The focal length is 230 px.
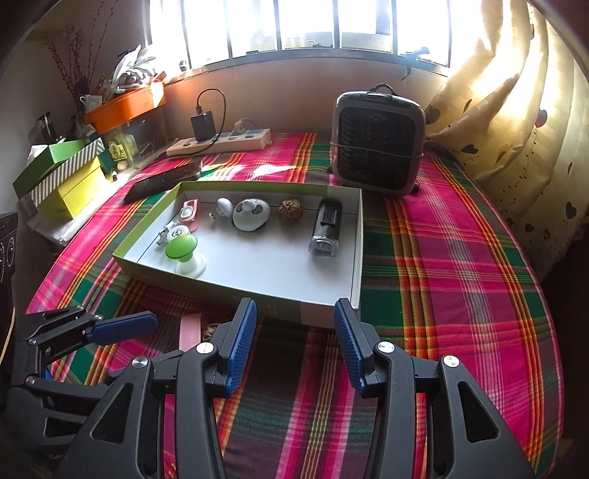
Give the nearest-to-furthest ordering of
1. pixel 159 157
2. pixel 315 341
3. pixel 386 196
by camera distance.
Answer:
pixel 315 341 < pixel 386 196 < pixel 159 157

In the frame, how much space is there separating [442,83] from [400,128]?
0.356 m

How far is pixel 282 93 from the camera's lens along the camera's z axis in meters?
0.473

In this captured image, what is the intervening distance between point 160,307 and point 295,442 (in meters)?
0.164

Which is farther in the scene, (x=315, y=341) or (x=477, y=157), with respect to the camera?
(x=477, y=157)

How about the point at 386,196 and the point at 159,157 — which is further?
the point at 159,157

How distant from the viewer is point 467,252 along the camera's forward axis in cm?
20.5

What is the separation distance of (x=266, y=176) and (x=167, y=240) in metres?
0.179

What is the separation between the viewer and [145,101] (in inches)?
16.64

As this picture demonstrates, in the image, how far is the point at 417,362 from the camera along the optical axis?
7.0cm

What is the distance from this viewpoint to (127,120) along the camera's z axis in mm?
400

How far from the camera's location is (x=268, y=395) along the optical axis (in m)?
0.130

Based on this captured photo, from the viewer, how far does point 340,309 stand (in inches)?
4.21

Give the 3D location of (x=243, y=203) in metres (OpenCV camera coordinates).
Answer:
(-0.055, -0.048, 0.244)

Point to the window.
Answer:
(294,26)

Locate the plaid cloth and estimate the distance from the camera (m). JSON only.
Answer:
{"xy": [459, 258], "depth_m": 0.201}

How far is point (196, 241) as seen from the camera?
19.5cm

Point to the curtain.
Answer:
[515,110]

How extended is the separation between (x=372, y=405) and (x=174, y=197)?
1.038 feet

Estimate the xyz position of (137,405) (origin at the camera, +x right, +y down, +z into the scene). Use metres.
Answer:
(-0.047, 0.048, 0.043)
